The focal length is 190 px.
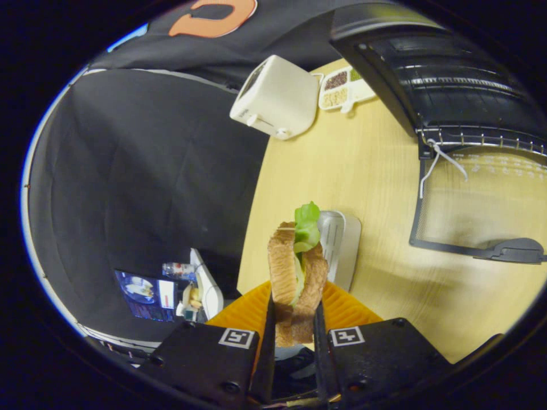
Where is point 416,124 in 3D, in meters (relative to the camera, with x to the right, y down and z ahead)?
(0.165, -0.114, 0.152)

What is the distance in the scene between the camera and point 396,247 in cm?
20.1

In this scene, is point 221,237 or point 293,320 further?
point 221,237

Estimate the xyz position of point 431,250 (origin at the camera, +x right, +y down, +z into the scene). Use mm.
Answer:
(192, 64, 162)

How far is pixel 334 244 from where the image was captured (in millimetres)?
274

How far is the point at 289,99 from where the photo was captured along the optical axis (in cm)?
32.5

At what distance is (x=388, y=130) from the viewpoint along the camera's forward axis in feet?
0.794

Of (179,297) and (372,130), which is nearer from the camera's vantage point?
(372,130)

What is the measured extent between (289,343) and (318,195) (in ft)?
0.933

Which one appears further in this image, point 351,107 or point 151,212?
point 151,212

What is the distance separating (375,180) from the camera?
25.0cm

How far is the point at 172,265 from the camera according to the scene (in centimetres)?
70.6

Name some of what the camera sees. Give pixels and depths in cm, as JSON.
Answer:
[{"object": "toasted lettuce sandwich", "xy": [297, 267], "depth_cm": 11.5}]

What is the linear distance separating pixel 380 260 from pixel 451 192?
146 millimetres

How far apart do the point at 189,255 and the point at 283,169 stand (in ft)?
2.706

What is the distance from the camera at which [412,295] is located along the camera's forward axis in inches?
6.38

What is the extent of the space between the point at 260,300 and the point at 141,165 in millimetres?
880

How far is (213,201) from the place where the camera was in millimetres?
918
